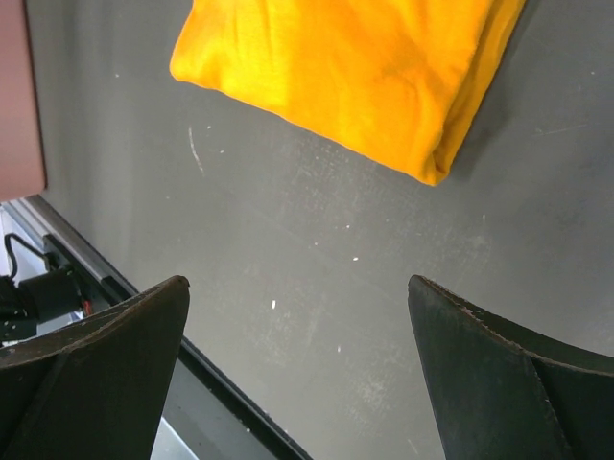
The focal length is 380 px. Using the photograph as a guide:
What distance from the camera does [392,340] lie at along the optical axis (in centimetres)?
23.4

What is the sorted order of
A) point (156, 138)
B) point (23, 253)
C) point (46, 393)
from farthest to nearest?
point (23, 253) > point (156, 138) > point (46, 393)

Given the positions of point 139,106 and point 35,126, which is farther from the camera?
point 35,126

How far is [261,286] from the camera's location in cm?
29.5

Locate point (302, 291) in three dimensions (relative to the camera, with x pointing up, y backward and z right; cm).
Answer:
(-4.2, -26.9, -0.3)

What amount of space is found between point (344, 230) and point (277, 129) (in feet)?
0.257

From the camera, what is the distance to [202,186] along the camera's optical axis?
0.306 metres

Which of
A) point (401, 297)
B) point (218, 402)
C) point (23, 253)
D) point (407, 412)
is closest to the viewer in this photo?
point (401, 297)

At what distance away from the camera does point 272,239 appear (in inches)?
10.76

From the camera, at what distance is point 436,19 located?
15.0 cm

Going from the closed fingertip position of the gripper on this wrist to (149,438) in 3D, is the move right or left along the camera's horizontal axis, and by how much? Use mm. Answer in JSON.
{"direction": "left", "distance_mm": 44}

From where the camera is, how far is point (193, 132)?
295 mm

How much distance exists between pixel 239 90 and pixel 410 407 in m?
0.220

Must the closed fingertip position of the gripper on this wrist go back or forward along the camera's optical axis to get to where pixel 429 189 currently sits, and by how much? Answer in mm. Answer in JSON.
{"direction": "forward", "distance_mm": 45}

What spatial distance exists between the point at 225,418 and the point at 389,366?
0.223m

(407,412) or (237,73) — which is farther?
(407,412)

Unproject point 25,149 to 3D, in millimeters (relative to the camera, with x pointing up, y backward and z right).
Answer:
(106, -468, -355)

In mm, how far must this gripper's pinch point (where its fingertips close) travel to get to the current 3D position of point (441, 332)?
58

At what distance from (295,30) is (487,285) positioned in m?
0.154

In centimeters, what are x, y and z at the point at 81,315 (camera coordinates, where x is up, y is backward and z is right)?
(-11.4, -51.4, -31.2)

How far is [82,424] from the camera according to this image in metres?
0.077

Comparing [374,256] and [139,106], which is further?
[139,106]

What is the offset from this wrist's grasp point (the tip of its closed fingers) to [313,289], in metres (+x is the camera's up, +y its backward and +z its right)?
(-0.019, -0.114, 0.008)

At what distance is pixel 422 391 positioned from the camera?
23.0cm

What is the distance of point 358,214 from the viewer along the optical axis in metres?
0.224

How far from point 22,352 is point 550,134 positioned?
190mm

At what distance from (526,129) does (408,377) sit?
15.7 cm
